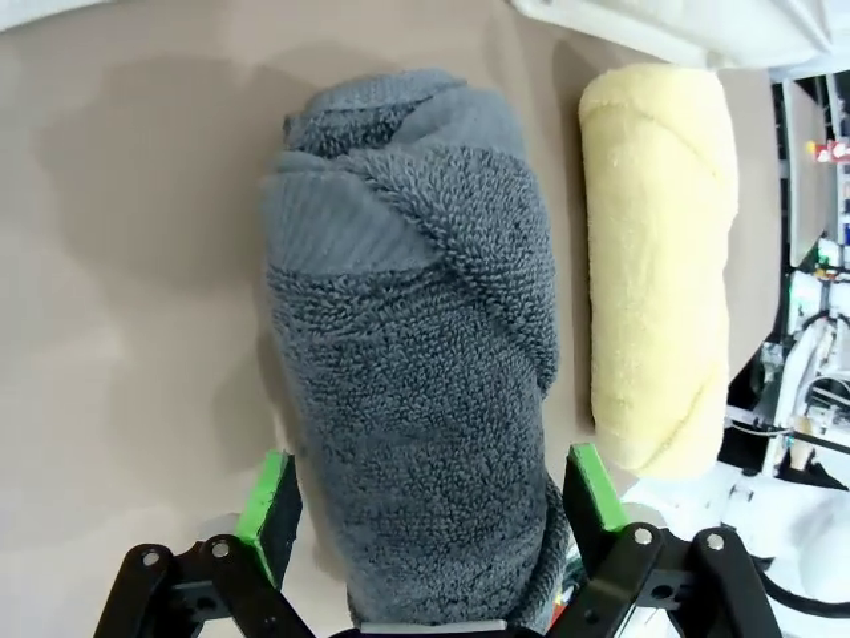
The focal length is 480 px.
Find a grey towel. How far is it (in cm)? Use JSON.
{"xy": [413, 359], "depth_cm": 10.2}
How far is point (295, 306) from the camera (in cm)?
10.1
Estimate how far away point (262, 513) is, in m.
0.103
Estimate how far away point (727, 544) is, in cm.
8.1
